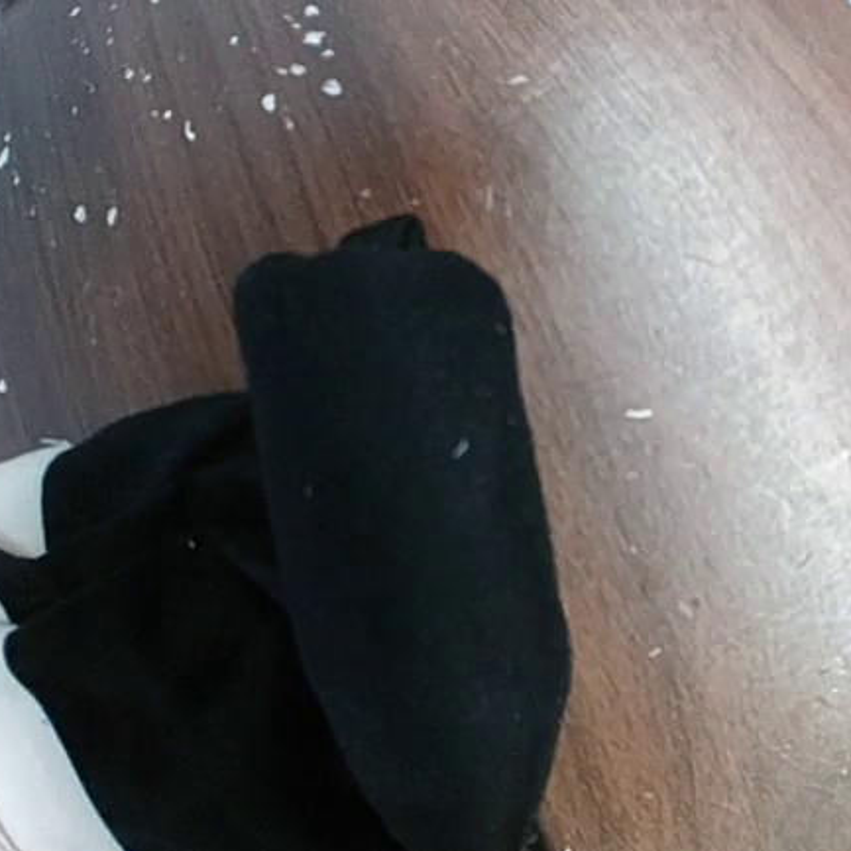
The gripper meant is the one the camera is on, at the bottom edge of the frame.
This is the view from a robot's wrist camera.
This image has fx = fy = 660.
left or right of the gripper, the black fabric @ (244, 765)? left
